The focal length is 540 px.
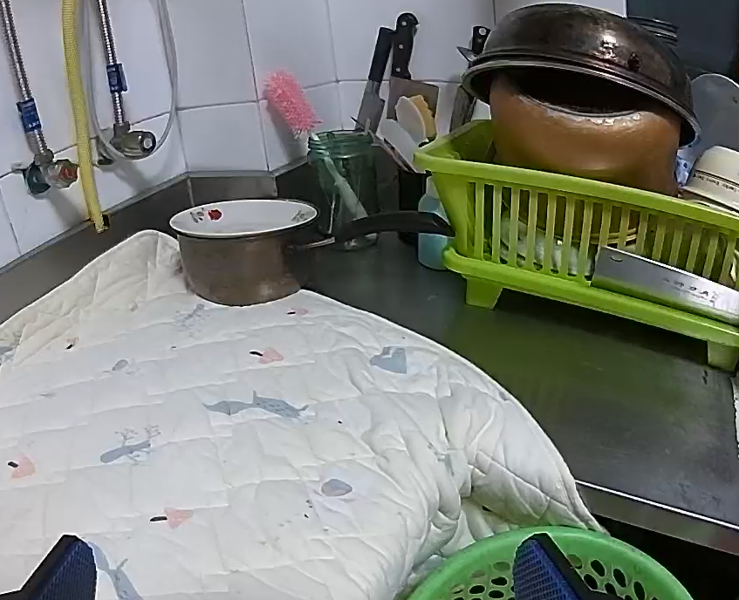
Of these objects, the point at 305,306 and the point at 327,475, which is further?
the point at 305,306

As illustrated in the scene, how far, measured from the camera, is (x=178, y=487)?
1.251 ft

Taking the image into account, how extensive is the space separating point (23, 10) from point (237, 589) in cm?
68.7

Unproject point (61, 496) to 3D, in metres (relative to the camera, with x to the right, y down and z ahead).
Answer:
(-0.255, 0.157, 0.370)

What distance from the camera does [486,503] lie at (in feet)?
1.40

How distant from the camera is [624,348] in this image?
21.63 inches

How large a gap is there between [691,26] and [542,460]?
72.8 centimetres

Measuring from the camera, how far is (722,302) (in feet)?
1.49

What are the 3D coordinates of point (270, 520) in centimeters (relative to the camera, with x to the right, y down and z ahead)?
(-6.8, 15.5, 35.2)

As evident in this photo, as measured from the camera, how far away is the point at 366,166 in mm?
762

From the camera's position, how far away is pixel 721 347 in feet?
1.63

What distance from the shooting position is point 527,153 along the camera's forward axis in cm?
52.8

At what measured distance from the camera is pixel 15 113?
0.53 metres

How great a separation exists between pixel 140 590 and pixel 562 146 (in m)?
0.52

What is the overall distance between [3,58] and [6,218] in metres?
0.21

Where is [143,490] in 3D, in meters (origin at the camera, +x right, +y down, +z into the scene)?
(-0.179, 0.149, 0.380)

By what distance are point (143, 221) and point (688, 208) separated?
694 millimetres

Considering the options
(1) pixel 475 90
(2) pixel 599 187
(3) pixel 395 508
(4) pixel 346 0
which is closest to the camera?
(3) pixel 395 508

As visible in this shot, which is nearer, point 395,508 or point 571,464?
point 395,508

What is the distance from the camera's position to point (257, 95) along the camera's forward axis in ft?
2.36

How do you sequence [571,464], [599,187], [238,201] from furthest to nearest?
[238,201] → [599,187] → [571,464]

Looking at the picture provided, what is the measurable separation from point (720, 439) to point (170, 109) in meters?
0.83

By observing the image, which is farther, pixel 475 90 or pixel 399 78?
pixel 399 78
